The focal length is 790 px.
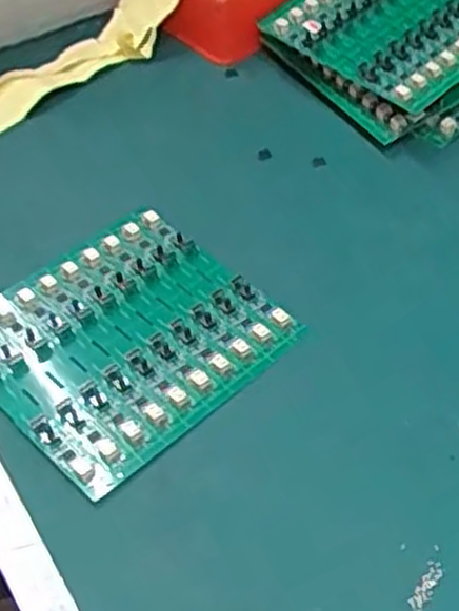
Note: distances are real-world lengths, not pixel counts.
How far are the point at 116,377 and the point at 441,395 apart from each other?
0.527 feet

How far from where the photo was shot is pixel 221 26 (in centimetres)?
58.0

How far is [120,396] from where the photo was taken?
39.2cm

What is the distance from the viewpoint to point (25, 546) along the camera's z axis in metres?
0.35

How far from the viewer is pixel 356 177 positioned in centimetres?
49.9

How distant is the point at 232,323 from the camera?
1.387 feet

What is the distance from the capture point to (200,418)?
38.5cm

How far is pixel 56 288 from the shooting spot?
0.44 meters

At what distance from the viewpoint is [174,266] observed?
451 millimetres

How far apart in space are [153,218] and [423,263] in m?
0.16

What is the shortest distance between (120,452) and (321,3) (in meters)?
0.34

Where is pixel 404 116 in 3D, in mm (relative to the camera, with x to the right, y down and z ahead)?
(111, -118, 508)

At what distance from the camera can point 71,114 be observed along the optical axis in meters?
0.55

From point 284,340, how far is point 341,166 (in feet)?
0.48

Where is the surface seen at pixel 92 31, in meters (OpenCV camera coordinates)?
(-0.097, -0.198, 0.626)

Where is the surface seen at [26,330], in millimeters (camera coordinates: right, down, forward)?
(-101, 14, 418)
